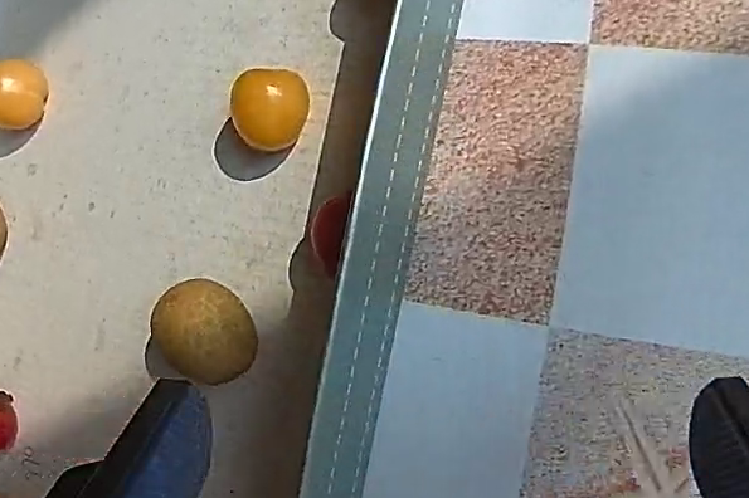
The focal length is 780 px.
Is the breadth of the tan round fruit seen at (204, 332) smaller than 1.4 cm? no
